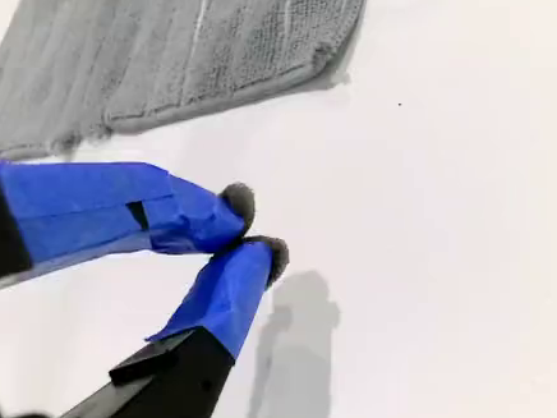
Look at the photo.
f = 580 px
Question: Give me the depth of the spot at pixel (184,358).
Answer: Approximately 0.097 meters.

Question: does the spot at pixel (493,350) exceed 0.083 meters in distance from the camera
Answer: Yes.

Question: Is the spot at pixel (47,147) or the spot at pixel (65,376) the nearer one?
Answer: The spot at pixel (65,376).

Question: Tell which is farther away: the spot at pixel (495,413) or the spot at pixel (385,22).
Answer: The spot at pixel (385,22).

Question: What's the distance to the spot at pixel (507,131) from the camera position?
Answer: Approximately 0.138 meters.

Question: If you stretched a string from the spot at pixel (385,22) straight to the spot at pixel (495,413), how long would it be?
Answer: Approximately 0.114 meters.

